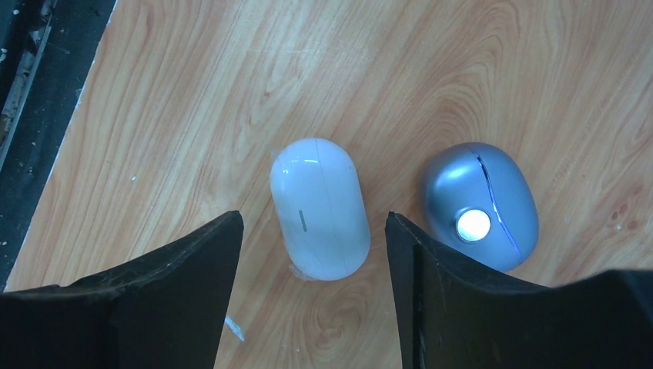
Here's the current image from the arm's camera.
1. So how far away from us is the spot at pixel <284, 187> in this picture? Round it.
14 centimeters
2. Does the spot at pixel <269, 49> sit beyond the 10 centimeters mark from the camera?
yes
3. How far is the spot at pixel <76, 260> from where the picture was taken? Round it.
17 centimeters
4. depth from camera for the spot at pixel <457, 89>
Round it.
16 centimeters
5. Tell me the distance from the viewpoint to the spot at pixel <515, 128>. Round it.
16 centimeters
6. Any idea how far the spot at pixel <515, 128> is from the spot at pixel <284, 187>? Round it.
12 centimeters
7. The spot at pixel <554, 53> is how far from the camera? Round it.
16 centimeters
